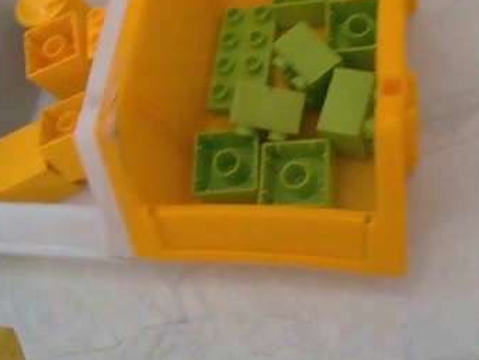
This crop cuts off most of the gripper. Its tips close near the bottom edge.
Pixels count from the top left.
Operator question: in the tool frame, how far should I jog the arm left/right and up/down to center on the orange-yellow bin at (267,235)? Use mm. 11 mm left, 61 mm down
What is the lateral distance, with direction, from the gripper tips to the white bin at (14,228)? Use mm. 133 mm left
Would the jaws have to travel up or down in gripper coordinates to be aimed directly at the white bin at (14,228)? down
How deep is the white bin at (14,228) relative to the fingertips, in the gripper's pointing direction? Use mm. about 149 mm
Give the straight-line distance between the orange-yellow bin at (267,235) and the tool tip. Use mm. about 134 mm
